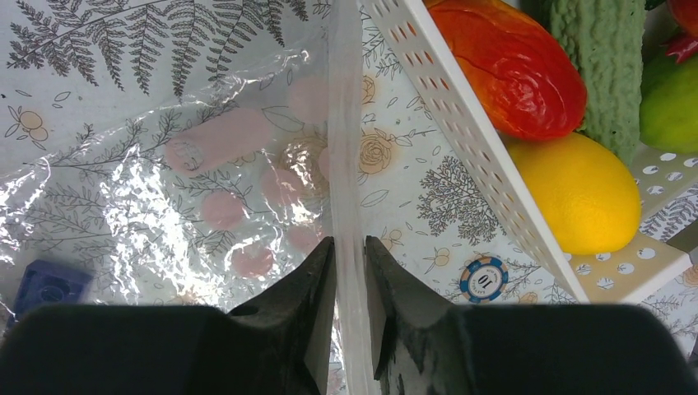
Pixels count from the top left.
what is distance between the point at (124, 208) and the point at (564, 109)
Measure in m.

roughly 0.255 metres

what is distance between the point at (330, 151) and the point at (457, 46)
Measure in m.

roughly 0.093 metres

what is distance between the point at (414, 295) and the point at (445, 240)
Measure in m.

roughly 0.185 metres

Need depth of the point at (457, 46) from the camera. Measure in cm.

Close to 17.5 centimetres.

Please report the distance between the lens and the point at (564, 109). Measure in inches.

Approximately 7.1 inches.

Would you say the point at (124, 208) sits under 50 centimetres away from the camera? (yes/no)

yes

